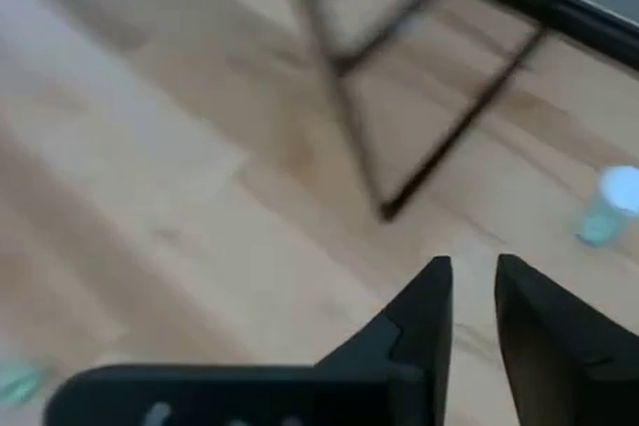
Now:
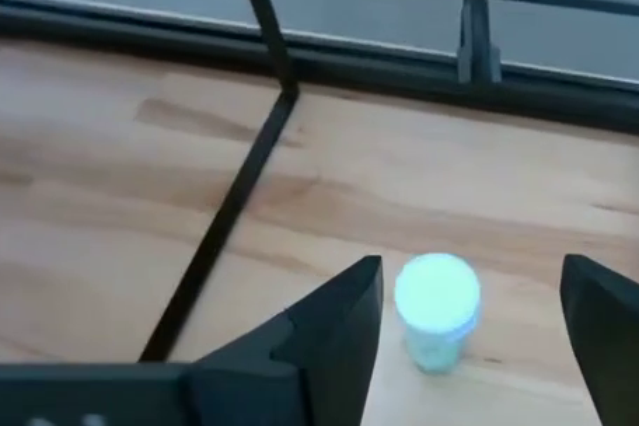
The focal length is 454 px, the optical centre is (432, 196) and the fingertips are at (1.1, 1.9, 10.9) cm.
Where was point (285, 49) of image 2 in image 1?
[555, 2]
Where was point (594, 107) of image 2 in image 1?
out of view
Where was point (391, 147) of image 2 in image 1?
[601, 95]
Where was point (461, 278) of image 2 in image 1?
out of view
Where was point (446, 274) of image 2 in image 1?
[637, 180]
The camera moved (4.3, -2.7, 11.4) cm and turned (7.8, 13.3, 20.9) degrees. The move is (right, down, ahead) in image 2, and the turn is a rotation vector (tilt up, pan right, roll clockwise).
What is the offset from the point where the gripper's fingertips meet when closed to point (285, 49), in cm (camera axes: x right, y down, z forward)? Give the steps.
Match in image 1: (555, 2)
Lens distortion: small
With the camera's turn undone = (555, 2) rotated by (-7.8, -13.3, -20.9) degrees = (385, 63)
Shift in x = 385 - 285 = 100 px
Pixels from centre = 385 - 432 = -47 px
Depth = (focal length · move right - pixels from centre · move ahead) / shift = (454 · 4.3 - (-47) · 11.4) / 100 = (1952.2 - (-535.8)) / 100 = 2488 / 100 = 24.9 cm
Right of the camera = (x - centre x) · depth / focal length = (285 - 432) · 24.9 / 454 = -8.1 cm
Down from the camera = (y - centre y) · depth / focal length = (49 - 196) · 24.9 / 454 = -8.1 cm
Offset = (right, down, depth) - fingertips = (-8.1, -8.1, 24.9) - (1.1, 1.9, 10.9) = (-9.2, -10.0, 14.0) cm
Between the fingers? no
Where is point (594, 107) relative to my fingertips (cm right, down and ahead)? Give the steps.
Match in image 1: out of view, so can't triangulate
Estimated depth ≈ 24.4 cm
Right of the camera = (x - centre x) · depth / focal length = (594 - 432) · 24.4 / 454 = 8.7 cm
Down from the camera = (y - centre y) · depth / focal length = (107 - 196) · 24.4 / 454 = -4.8 cm
Offset = (right, down, depth) - fingertips = (8.7, -4.8, 24.4) - (1.1, 1.9, 10.9) = (7.6, -6.7, 13.5) cm
Between the fingers? no
